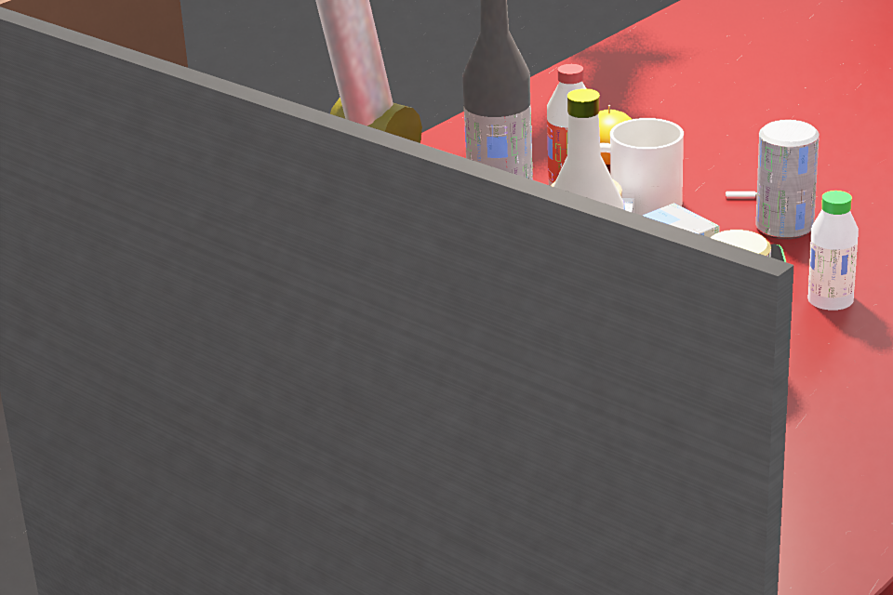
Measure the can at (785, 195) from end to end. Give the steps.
Real size ~ 13.3 cm
Endpoints: (784, 238), (789, 120)
Size in the image = sqrt((789 - 784)**2 + (238 - 120)**2) = 118 px
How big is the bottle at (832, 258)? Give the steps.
Real size ~ 12.8 cm
Endpoints: (830, 309), (837, 191)
Size in the image = sqrt((837 - 830)**2 + (309 - 191)**2) = 118 px
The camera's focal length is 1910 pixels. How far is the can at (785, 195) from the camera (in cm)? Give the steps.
Depth = focal length * real size / size in the image = 1910 * 13.3 / 118 = 215.3 cm
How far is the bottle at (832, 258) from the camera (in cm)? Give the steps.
Depth = focal length * real size / size in the image = 1910 * 12.8 / 118 = 207.2 cm
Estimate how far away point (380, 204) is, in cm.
152.1
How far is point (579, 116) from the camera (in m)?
1.795
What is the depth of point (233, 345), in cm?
173.8
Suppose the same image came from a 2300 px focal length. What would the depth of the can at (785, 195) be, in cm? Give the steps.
Depth = focal length * real size / size in the image = 2300 * 13.3 / 118 = 259.2 cm
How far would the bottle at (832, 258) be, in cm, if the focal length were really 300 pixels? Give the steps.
Depth = focal length * real size / size in the image = 300 * 12.8 / 118 = 32.5 cm
